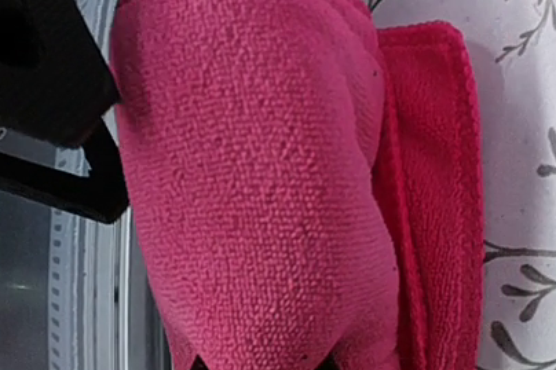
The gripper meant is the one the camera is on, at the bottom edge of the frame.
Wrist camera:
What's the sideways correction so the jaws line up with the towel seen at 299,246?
0.2 in to the right.
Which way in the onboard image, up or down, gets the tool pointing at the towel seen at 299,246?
Up, in the image.
